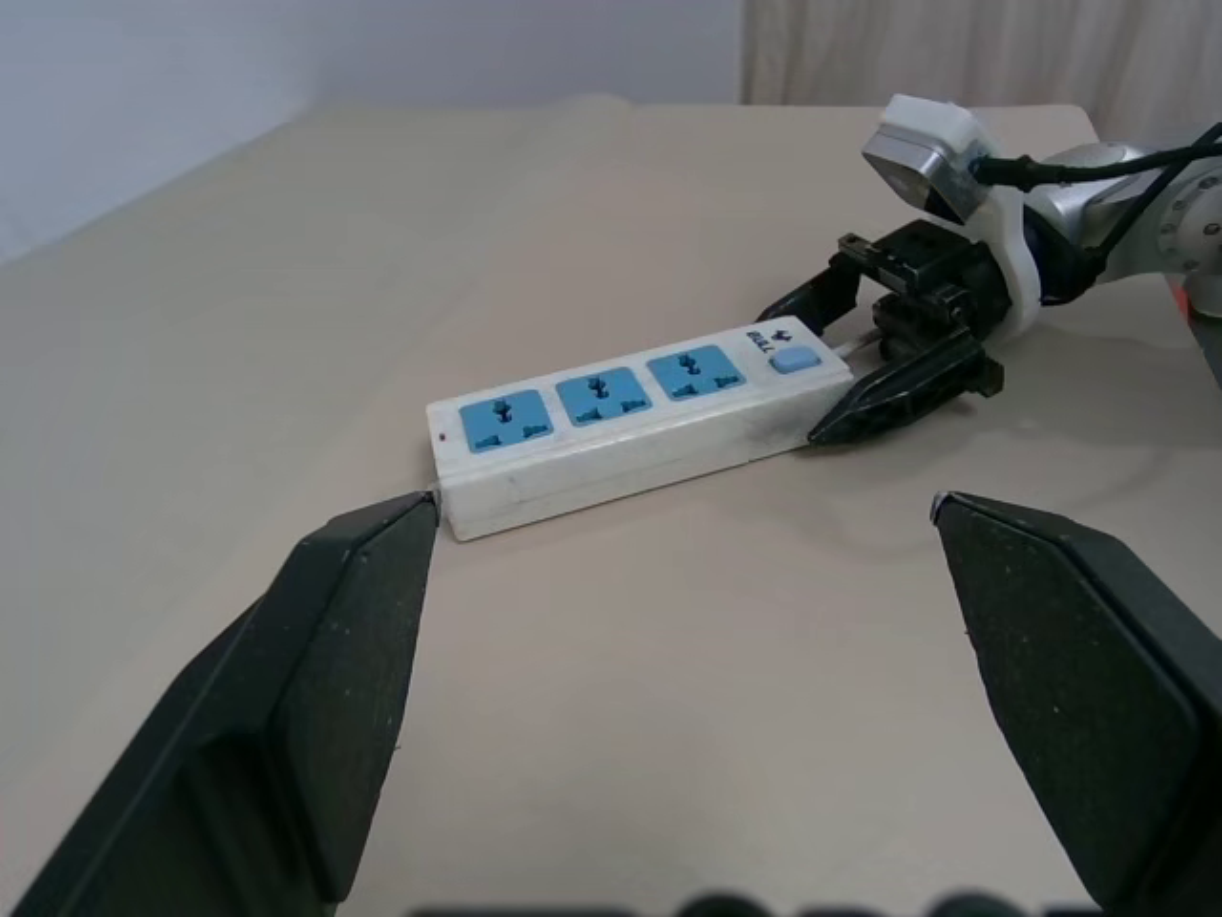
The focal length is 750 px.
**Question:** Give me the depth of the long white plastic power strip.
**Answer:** 28.3 centimeters.

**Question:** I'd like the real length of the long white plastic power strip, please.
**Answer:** 17.0 centimeters.

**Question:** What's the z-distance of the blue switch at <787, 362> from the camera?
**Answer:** 31.1 centimeters.

